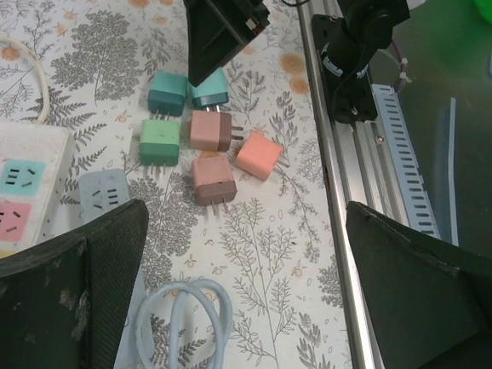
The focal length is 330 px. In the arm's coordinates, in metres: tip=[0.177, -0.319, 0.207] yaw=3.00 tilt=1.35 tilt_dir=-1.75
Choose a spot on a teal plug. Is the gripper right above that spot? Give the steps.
Teal plug: pixel (210, 94)
Where the gripper would land: (212, 278)
Gap right in the image ~ -0.013 m
Gap up in the image ~ 0.207 m
Image right, in the arm's axes = (cos(yaw), sin(yaw)) = (cos(3.00), sin(3.00)) = (-0.990, 0.141)
Image up, in the arm's axes = (-sin(yaw), cos(yaw)) = (-0.141, -0.990)
Move = gap right * image right + gap up * image up = -0.013 * (-0.990, 0.141) + 0.207 * (-0.141, -0.990) = (-0.016, -0.207) m
New position = tip + move = (0.177, -0.319) + (-0.016, -0.207) = (0.161, -0.526) m
Length of the move = sqrt((-0.016)**2 + (-0.207)**2) = 0.208 m
Lined up (within 0.02 m)? 0.208 >= 0.02, so no
